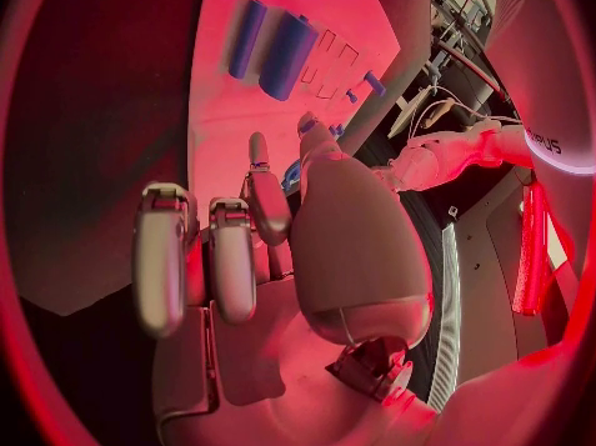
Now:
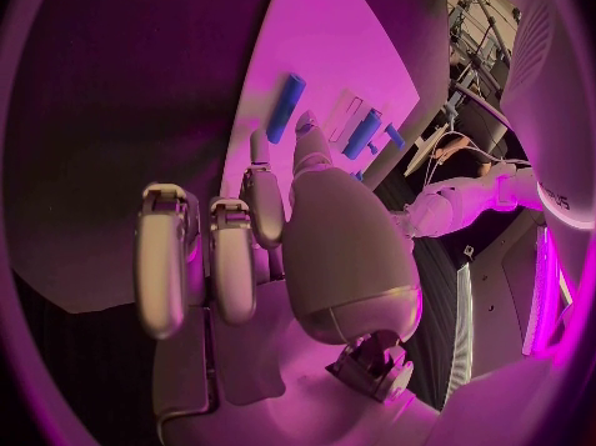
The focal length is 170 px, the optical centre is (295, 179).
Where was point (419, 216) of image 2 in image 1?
[403, 169]
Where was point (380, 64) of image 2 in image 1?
[354, 0]
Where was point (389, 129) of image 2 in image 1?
[369, 76]
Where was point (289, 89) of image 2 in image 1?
[249, 15]
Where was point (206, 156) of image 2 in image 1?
[168, 104]
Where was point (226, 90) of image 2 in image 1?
[183, 25]
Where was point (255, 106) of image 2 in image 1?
[215, 40]
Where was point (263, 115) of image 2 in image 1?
[224, 50]
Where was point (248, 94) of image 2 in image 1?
[205, 26]
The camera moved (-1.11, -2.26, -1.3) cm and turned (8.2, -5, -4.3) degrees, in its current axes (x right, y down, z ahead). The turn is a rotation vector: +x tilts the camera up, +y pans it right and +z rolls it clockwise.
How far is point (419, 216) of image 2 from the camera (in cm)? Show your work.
Same point in image 1: (403, 169)
Lens distortion: too large to triangulate
Depth by eye ≈ 34.9 cm
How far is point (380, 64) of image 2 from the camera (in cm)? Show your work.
Same point in image 1: (354, 0)
Lens distortion: too large to triangulate
Depth by eye ≈ 16.9 cm
